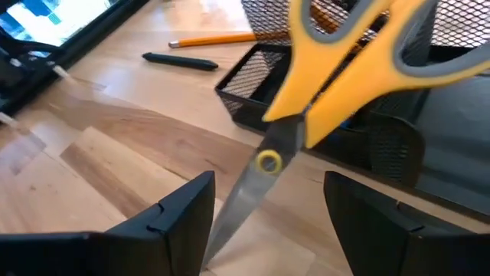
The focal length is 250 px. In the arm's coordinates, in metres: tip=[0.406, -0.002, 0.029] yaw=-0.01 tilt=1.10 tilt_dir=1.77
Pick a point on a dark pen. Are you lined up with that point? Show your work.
Dark pen: at (196, 64)
Where the gripper would land if lowered vertically: (296, 213)
Gap right in the picture ≈ -0.086 m
Gap up in the picture ≈ 0.178 m
Picture right, in the arm's axes = (cos(yaw), sin(yaw)) = (cos(-0.01), sin(-0.01)) = (1.000, -0.010)
Picture up, in the arm's axes = (-sin(yaw), cos(yaw)) = (0.010, 1.000)
Move = gap right * picture right + gap up * picture up = -0.086 * (1.000, -0.010) + 0.178 * (0.010, 1.000) = (-0.084, 0.179) m
New position = tip + move = (0.406, -0.002) + (-0.084, 0.179) = (0.322, 0.177) m
Length of the move = sqrt((-0.084)^2 + 0.179^2) = 0.198 m
Lined up (within 0.02 m)? 0.198 >= 0.02, so no
